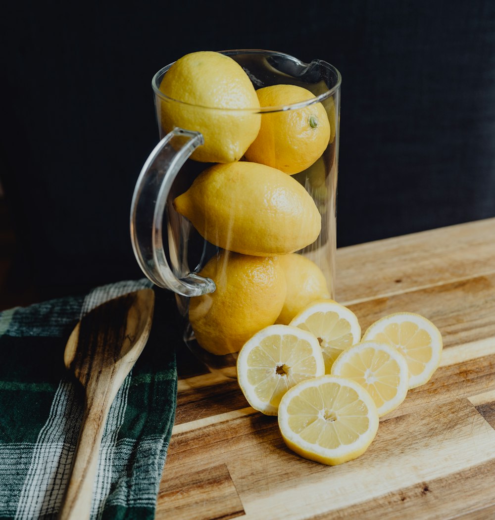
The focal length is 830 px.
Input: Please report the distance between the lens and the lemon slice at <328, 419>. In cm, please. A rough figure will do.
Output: 51 cm
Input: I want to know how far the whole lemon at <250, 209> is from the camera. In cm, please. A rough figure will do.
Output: 51 cm
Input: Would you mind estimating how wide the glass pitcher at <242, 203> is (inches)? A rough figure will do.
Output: 5 in
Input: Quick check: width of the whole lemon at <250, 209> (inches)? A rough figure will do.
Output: 2 in
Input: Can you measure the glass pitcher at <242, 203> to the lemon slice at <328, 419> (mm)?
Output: 143 mm
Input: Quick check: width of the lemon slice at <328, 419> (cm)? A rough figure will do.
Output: 6 cm
